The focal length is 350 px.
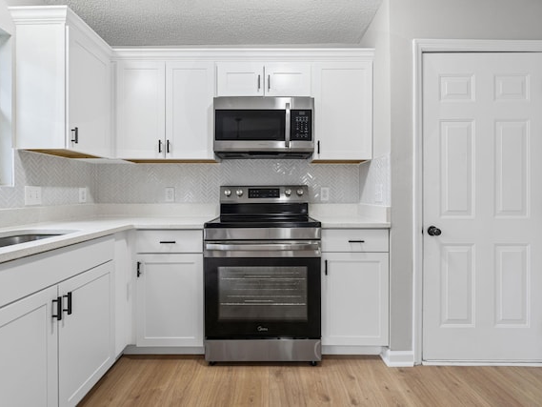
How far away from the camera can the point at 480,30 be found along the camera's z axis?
2.25 m

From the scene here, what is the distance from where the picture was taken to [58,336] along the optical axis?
1.49 m

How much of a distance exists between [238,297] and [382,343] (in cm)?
100

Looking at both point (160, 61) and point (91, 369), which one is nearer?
point (91, 369)

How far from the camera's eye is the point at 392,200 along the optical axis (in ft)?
7.43

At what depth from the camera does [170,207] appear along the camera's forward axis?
2.98 m

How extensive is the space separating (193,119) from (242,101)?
1.33ft

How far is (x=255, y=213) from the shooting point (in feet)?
9.46

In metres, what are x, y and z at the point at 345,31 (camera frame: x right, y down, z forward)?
(0.61, -1.41, 2.86)

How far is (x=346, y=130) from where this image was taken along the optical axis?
263 centimetres

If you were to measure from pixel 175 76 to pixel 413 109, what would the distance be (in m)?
1.71

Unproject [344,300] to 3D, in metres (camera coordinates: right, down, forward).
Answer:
(0.49, 0.65, 2.31)

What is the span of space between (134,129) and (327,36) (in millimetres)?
1758

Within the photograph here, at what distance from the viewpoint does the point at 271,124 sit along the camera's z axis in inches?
99.4

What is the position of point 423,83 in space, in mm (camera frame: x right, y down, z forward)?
(992, -781, 2259)

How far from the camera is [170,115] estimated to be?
2614mm

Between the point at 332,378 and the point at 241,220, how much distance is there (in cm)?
125

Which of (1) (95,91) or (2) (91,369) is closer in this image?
(2) (91,369)

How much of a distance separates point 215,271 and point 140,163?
1.29m

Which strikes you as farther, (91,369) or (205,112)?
(205,112)

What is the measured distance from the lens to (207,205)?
2981 millimetres
